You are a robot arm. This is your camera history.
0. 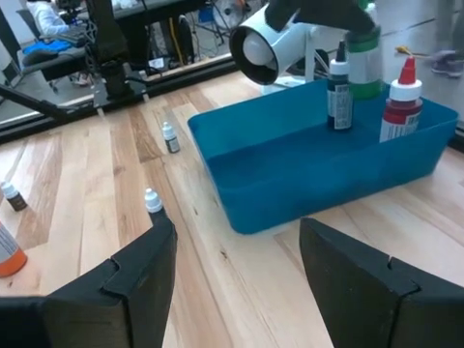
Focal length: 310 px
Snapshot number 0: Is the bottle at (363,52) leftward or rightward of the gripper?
right
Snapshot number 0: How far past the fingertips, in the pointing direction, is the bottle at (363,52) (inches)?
9.9
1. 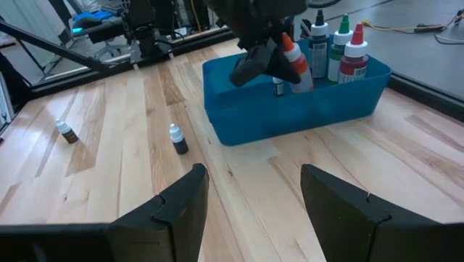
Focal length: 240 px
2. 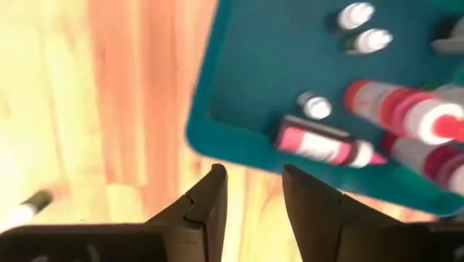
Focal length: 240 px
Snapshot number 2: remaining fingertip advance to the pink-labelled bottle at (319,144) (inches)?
4.1
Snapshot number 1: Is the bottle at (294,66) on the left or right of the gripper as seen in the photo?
right
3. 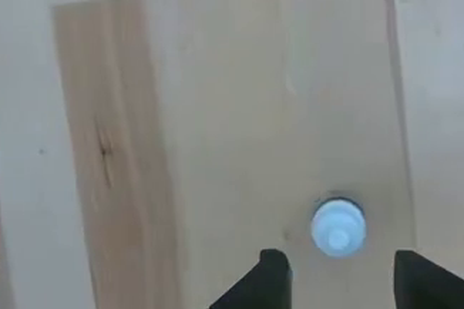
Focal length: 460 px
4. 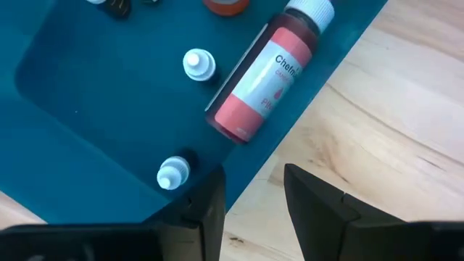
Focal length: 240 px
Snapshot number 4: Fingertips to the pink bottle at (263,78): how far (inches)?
2.2
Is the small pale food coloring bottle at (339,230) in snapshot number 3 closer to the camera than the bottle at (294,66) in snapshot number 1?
yes
